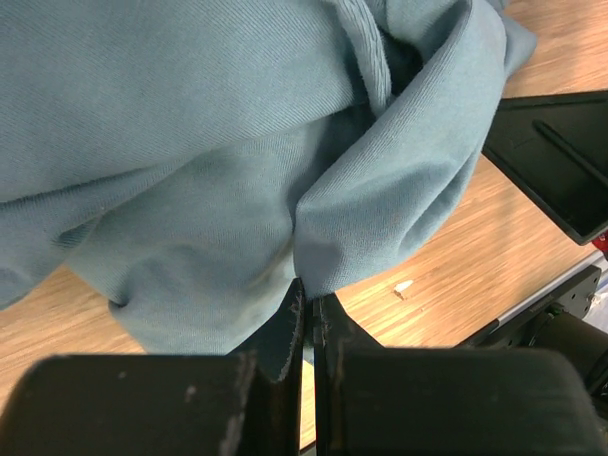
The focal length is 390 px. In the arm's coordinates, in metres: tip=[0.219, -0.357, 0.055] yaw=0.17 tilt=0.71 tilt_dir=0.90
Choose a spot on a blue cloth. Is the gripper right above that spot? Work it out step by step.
Blue cloth: at (270, 117)
Spot straight below the gripper: (284, 267)
Offset right in the picture ~ -0.013 m
Offset up in the picture ~ 0.063 m
Picture right, in the arm's axes = (cos(yaw), sin(yaw)) = (cos(0.17), sin(0.17)) = (0.986, 0.169)
Picture up, in the arm's axes = (-sin(yaw), cos(yaw)) = (-0.169, 0.986)
Move = offset right * picture right + offset up * picture up = -0.013 * (0.986, 0.169) + 0.063 * (-0.169, 0.986) = (-0.023, 0.060) m
Goal = tip + move = (0.219, -0.357) + (-0.023, 0.060) = (0.196, -0.297) m
Length of the move = sqrt((-0.023)**2 + 0.060**2) = 0.064 m
Lined up (within 0.02 m)? 0.064 >= 0.02, so no
